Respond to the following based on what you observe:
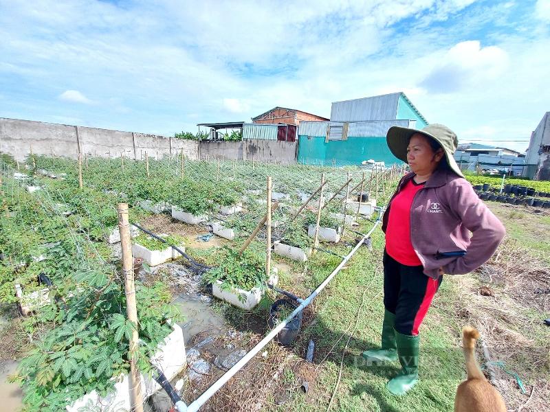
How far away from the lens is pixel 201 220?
589 cm

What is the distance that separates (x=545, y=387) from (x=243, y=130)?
23.8 m

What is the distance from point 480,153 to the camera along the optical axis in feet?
119

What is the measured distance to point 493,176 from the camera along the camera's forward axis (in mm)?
20891

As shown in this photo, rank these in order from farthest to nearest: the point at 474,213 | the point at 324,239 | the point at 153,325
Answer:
the point at 324,239 > the point at 153,325 > the point at 474,213

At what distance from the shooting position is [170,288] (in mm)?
3332

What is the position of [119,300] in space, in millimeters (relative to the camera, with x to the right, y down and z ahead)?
(-1072, 654, 1649)

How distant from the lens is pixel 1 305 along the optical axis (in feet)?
8.86

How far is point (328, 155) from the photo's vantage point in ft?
67.0

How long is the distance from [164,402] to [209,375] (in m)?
0.37

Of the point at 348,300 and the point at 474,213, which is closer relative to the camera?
the point at 474,213

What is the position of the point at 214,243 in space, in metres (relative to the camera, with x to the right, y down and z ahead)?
(-1.26, 0.78, 5.00)

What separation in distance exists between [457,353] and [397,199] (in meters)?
1.89

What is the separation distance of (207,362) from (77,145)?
781 inches

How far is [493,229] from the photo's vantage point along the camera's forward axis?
1.27m

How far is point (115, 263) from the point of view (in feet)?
10.4

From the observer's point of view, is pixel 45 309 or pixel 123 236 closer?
pixel 123 236

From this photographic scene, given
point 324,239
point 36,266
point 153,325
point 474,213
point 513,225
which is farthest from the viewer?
point 513,225

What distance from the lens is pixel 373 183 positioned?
38.0ft

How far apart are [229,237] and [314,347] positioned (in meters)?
3.12

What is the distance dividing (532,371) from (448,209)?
2177 millimetres

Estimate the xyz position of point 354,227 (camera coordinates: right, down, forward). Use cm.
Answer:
(211, 57, 633)

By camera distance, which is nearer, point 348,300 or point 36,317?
point 36,317
